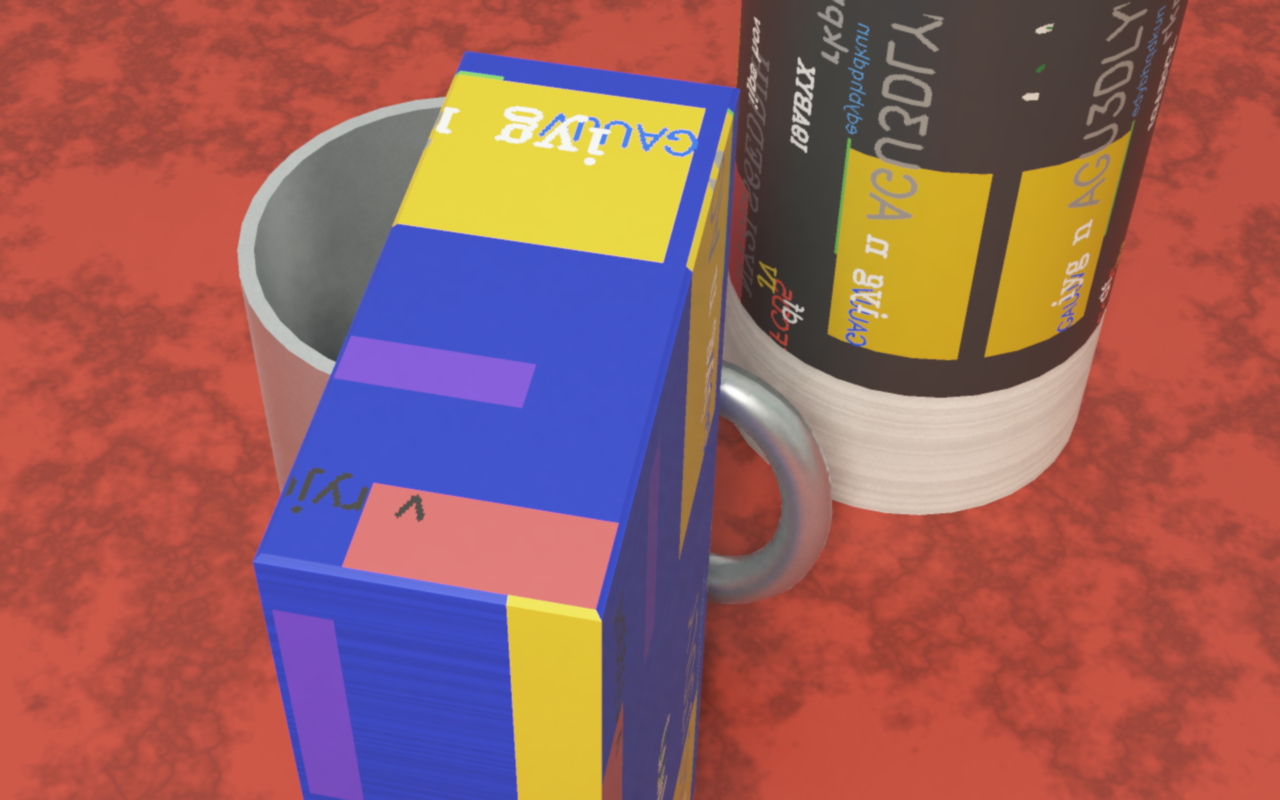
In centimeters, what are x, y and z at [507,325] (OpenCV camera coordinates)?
(-1.6, -0.9, 24.0)

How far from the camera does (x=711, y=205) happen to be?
25.8cm

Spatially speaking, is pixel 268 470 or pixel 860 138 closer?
pixel 860 138

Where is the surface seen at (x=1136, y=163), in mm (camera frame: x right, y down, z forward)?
(101, -48, 404)

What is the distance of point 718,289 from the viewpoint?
11.29 inches

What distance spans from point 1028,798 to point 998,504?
7.8 centimetres

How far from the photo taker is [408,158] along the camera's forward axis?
40.6 centimetres

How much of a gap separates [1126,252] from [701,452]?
0.251 metres

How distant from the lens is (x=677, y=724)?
1.104 ft

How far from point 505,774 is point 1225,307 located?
1.049 ft

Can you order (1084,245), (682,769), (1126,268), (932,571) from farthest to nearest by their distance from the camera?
(1126,268), (932,571), (1084,245), (682,769)

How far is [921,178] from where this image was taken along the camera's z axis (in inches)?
15.09

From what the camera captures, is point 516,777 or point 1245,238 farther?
point 1245,238

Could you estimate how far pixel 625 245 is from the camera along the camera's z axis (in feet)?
0.820

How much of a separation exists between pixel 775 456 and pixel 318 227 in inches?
4.15

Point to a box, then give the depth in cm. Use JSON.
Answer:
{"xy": [518, 456], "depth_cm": 22.6}

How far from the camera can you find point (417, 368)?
0.772 ft

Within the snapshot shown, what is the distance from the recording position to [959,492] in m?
0.453
